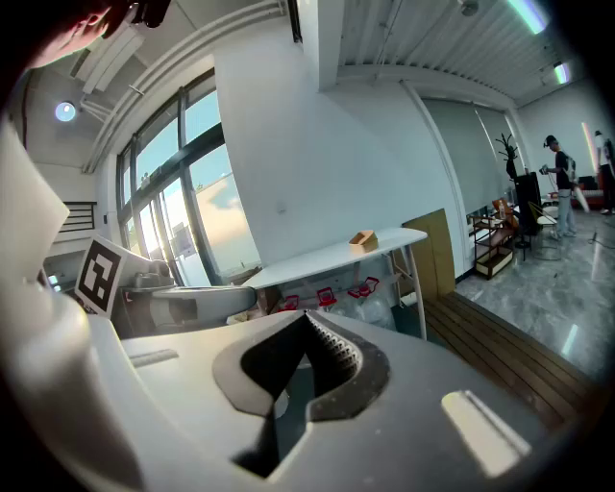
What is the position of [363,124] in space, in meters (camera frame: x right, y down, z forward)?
(0.567, -1.222, 1.198)

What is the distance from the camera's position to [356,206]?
4.317 feet

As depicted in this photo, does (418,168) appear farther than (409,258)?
Yes

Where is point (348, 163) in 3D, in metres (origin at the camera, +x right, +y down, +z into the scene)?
(0.380, -0.758, 1.267)

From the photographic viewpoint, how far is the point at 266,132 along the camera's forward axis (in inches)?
49.31

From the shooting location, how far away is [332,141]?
1243mm

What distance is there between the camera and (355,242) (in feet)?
2.756

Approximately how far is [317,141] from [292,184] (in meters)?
0.497

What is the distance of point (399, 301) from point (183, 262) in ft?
9.490

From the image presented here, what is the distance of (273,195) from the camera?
1.340 m

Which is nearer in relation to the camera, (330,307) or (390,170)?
(330,307)

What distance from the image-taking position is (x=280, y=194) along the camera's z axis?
1336 mm

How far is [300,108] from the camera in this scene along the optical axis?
3.938 feet

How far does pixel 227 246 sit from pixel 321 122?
184.2 centimetres

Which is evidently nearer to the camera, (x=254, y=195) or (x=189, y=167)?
(x=254, y=195)

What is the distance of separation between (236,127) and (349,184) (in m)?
1.377

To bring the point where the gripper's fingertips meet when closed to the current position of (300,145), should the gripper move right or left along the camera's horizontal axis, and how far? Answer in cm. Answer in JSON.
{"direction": "left", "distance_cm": 7.6}

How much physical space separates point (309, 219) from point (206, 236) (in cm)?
152.0

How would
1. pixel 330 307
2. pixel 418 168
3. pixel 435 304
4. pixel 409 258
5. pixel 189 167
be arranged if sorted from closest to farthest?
pixel 409 258 < pixel 330 307 < pixel 435 304 < pixel 418 168 < pixel 189 167

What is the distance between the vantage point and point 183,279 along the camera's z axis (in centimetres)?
187.3

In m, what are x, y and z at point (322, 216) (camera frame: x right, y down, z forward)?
(0.128, -0.245, 1.344)

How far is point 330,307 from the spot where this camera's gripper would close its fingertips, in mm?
855

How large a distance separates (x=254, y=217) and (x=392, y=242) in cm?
121.6

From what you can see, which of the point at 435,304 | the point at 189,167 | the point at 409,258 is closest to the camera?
the point at 409,258

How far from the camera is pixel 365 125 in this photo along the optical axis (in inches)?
47.20

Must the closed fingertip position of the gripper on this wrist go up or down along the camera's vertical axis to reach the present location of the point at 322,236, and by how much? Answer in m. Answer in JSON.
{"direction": "up", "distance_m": 0.109}

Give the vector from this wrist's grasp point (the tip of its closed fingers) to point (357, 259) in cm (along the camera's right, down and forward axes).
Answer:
(24.0, 2.9, 55.8)
